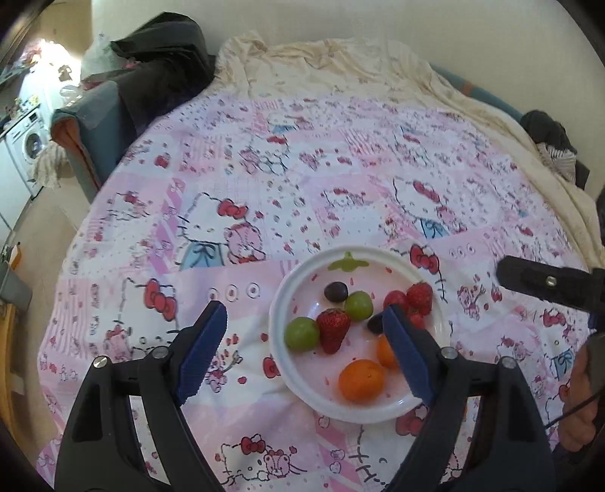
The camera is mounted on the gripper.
Operator: Estimate the true distance between the surface at <358, 75> and the surface at <197, 333>.
Robot: Looks like 128.4cm.
Operator: Quick one: depth of the surface at <334, 349>?
Robot: About 21.3cm.
Operator: Tell me the distance from the viewpoint to the surface at <401, 406>.
Robot: That's 16.5cm.
Operator: Which of the surface at <197, 333> or the surface at <315, 313> is the shorter distance from the camera?
Robot: The surface at <197, 333>, I think.
Operator: Estimate the camera's range to the surface at <230, 400>.
Robot: 16.7cm or so.
